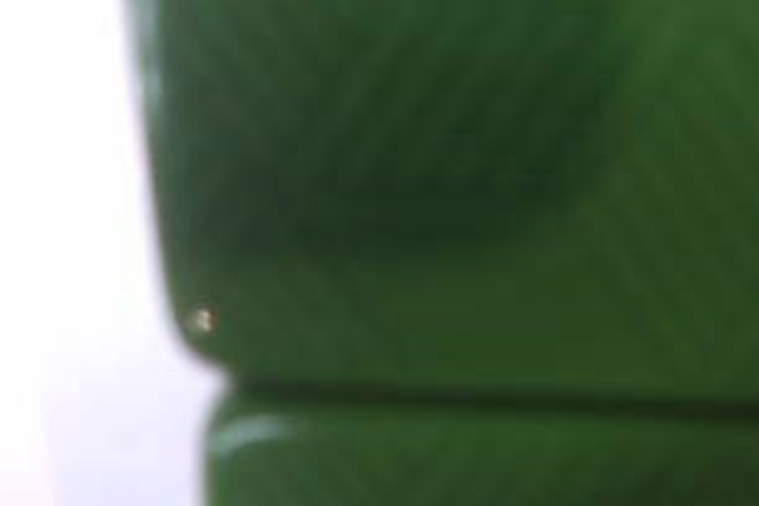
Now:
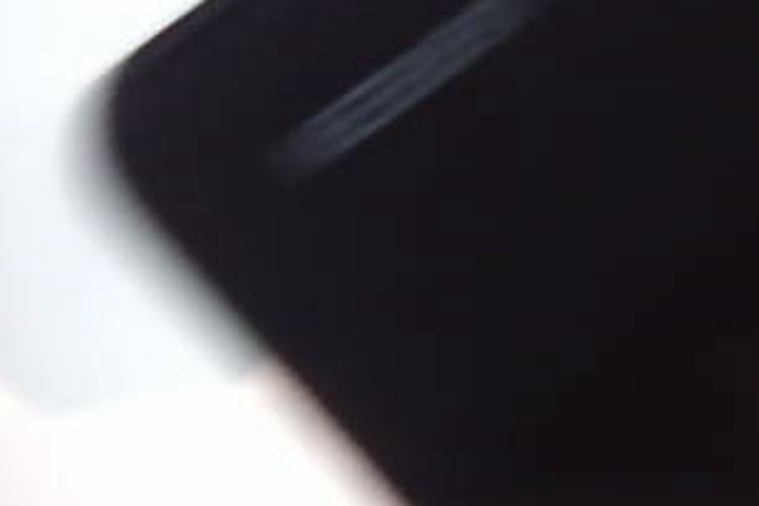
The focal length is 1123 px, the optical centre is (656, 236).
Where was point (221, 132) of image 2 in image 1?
out of view
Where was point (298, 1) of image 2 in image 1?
out of view
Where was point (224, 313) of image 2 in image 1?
out of view
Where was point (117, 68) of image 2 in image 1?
out of view
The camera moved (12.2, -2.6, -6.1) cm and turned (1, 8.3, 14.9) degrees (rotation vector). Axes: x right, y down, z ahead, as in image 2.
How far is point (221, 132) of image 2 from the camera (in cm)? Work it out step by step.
Same point in image 1: out of view, so can't triangulate
Estimated depth ≈ 15.0 cm
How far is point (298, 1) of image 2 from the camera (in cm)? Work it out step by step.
Same point in image 1: out of view, so can't triangulate
Estimated depth ≈ 14.7 cm
